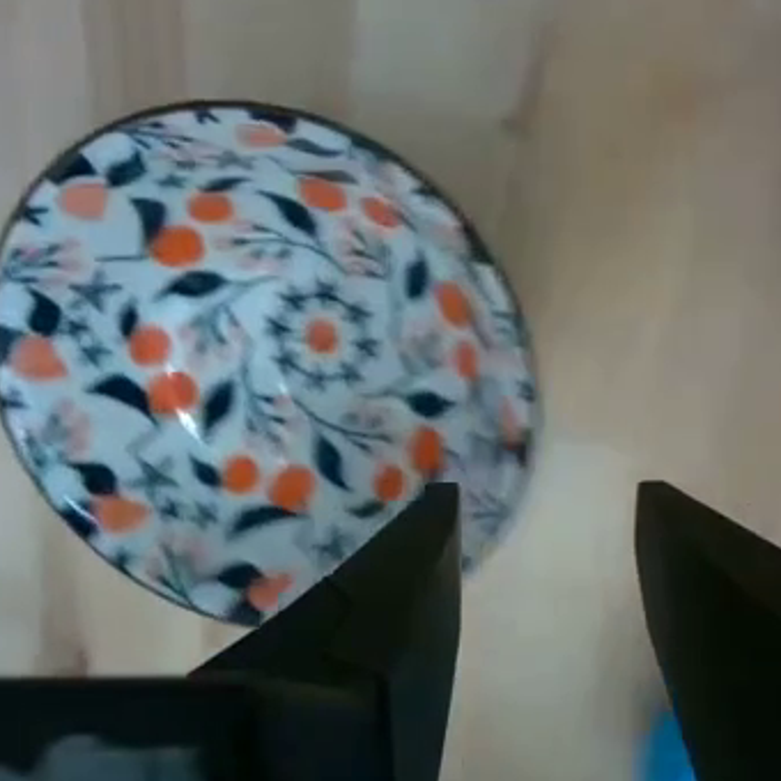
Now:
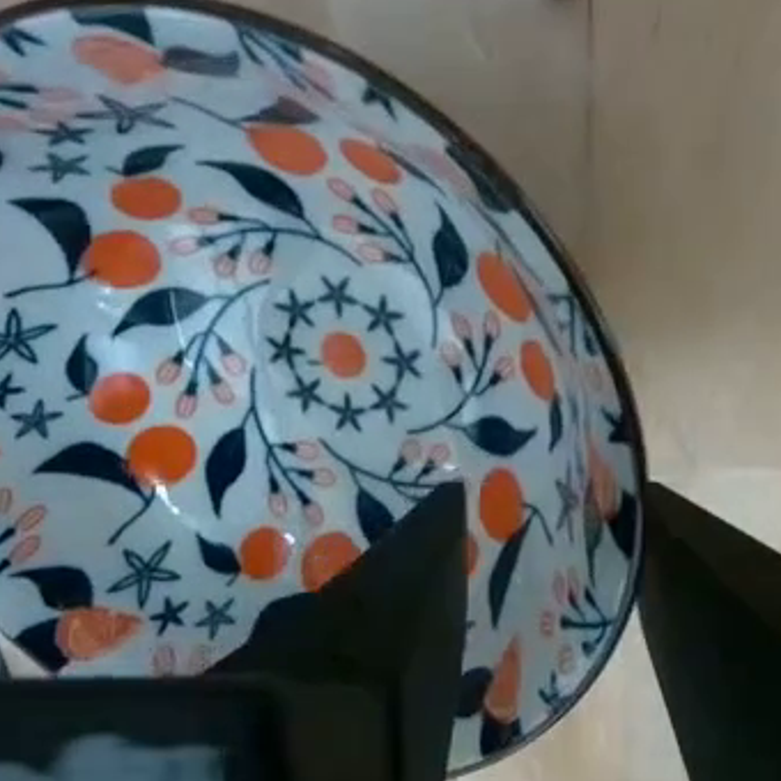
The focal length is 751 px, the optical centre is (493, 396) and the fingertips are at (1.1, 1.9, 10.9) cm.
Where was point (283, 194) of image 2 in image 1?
[305, 220]
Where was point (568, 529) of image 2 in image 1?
[476, 459]
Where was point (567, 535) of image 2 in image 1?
[475, 464]
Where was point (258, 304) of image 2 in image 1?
[265, 292]
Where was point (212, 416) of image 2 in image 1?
[213, 369]
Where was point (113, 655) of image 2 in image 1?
[130, 533]
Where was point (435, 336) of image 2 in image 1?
[393, 331]
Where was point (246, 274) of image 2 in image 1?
[262, 269]
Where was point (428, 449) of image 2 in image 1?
[374, 409]
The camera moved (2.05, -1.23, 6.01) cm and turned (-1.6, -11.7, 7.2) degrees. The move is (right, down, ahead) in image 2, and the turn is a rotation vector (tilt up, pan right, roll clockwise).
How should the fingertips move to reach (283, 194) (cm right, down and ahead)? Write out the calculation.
Same point in image 1: (305, 220)
Lens distortion: small
Without the rotation = (305, 220) rotated by (1.6, 11.7, -7.2) degrees = (440, 219)
Shift in x = 440 - 283 = 157 px
Pixels from centre = 440 - 493 = -53 px
Depth = (focal length · move right - pixels from centre · move ahead) / shift = (751 · 2.05 - (-53) · 6.01) / 157 = (1539.55 - (-318.53)) / 157 = 1858.08 / 157 = 11.8 cm
Right of the camera = (x - centre x) · depth / focal length = (283 - 493) · 11.8 / 751 = -3.3 cm
Down from the camera = (y - centre y) · depth / focal length = (194 - 396) · 11.8 / 751 = -3.2 cm
Offset = (right, down, depth) - fingertips = (-3.3, -3.2, 11.8) - (1.1, 1.9, 10.9) = (-4.4, -5.1, 0.9) cm
Would closing now pinch that exact spot? no
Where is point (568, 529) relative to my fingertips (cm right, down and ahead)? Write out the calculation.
Same point in image 1: (476, 459)
Lens distortion: small
Without the rotation = (476, 459) rotated by (1.6, 11.7, -7.2) degrees = (637, 431)
Shift in y = 431 - 529 = -98 px
Pixels from centre = 431 - 396 = 35 px
Depth = (focal length · move down - pixels from centre · move ahead) / shift = (751 · (-1.23) - 35 · 6.01) / (-98) = (-923.73 - 210.35) / (-98) = -1134.08 / (-98) = 11.6 cm
Right of the camera = (x - centre x) · depth / focal length = (568 - 493) · 11.6 / 751 = 1.2 cm
Down from the camera = (y - centre y) · depth / focal length = (529 - 396) · 11.6 / 751 = 2.1 cm
Offset = (right, down, depth) - fingertips = (1.2, 2.1, 11.6) - (1.1, 1.9, 10.9) = (0.1, 0.2, 0.7) cm
Would closing now pinch that exact spot? yes
